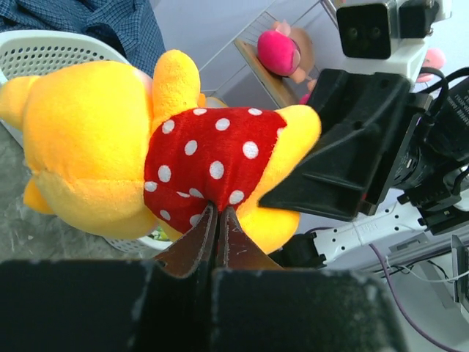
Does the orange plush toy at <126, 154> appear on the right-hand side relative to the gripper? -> No
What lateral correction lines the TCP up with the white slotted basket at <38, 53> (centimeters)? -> 27.2 to the left
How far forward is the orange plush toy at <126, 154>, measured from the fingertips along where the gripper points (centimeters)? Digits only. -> 2.5
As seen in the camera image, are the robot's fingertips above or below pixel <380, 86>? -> Below
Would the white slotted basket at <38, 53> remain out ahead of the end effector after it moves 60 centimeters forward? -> No
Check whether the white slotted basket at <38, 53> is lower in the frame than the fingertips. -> No
